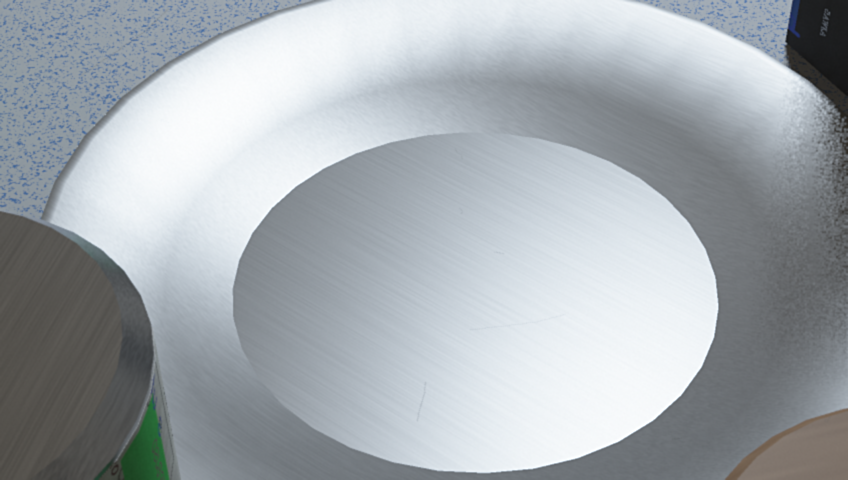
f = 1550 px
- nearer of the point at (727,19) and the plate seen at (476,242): the plate seen at (476,242)
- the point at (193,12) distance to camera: 47.8 centimeters
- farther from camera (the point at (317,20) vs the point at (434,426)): the point at (317,20)
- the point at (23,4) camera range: 48.3 centimeters
